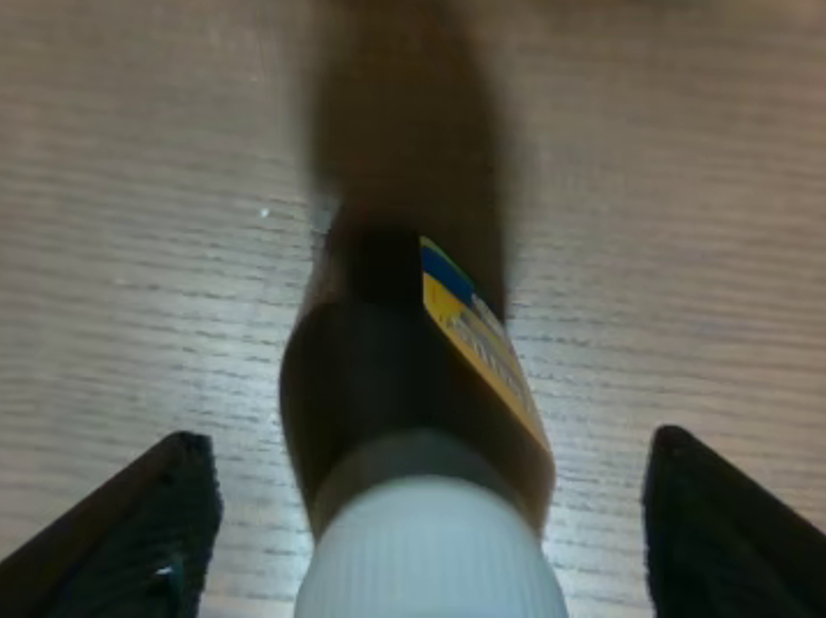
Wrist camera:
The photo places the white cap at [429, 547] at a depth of 7.6 cm.
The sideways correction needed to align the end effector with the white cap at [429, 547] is 0.3 cm to the right.
